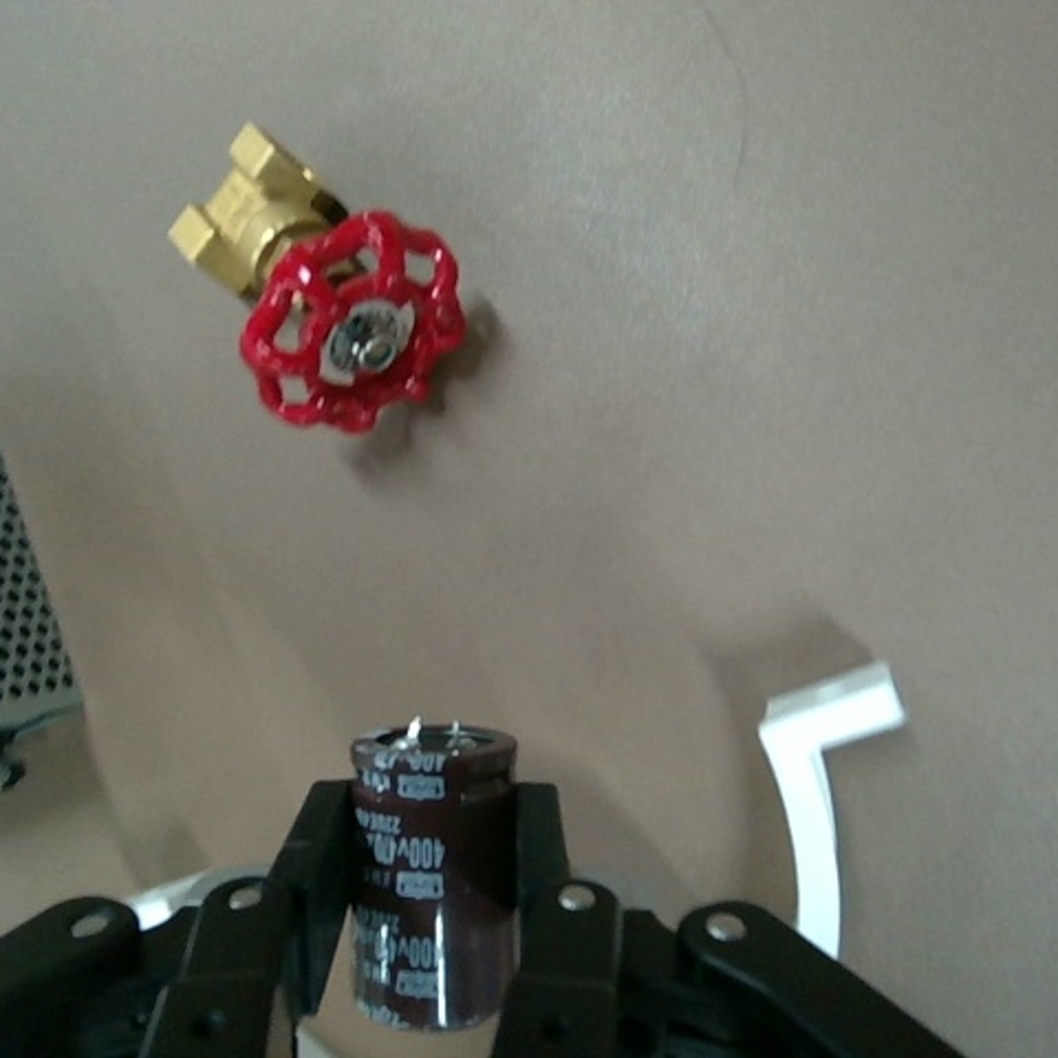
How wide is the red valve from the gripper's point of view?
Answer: 47 mm
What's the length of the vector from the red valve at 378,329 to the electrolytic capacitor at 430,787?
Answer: 95 mm
